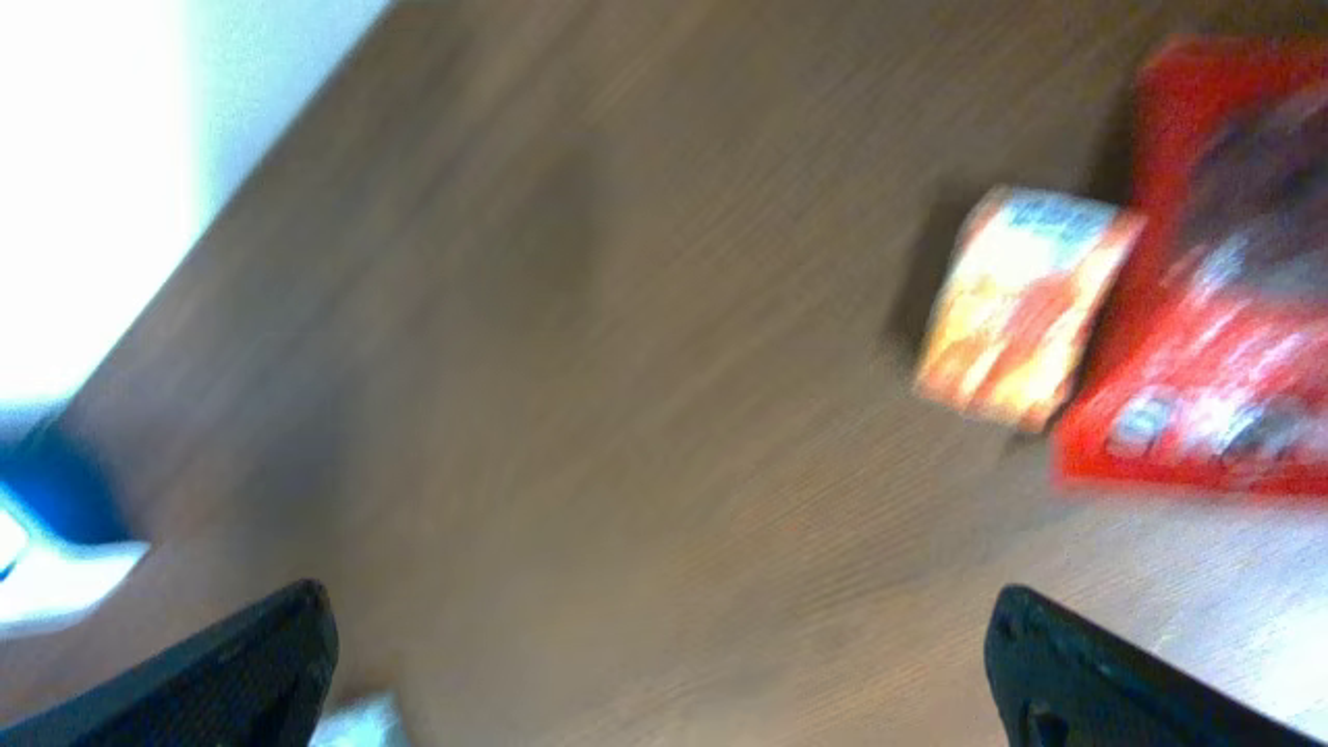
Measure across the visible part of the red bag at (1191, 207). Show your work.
Real size ≈ 17.0 cm
Edge pixels: (1191, 40), (1191, 486)
Apparent size = 486 - 40 = 446 px
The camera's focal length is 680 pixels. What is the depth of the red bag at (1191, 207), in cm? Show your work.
Distance = focal length · real size / apparent size = 680 · 17.0 / 446 = 25.9 cm
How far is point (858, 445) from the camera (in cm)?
30.3
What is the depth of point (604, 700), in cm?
35.2
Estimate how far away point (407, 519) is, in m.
0.40
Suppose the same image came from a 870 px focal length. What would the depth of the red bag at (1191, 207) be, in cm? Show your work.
Distance = focal length · real size / apparent size = 870 · 17.0 / 446 = 33.2 cm
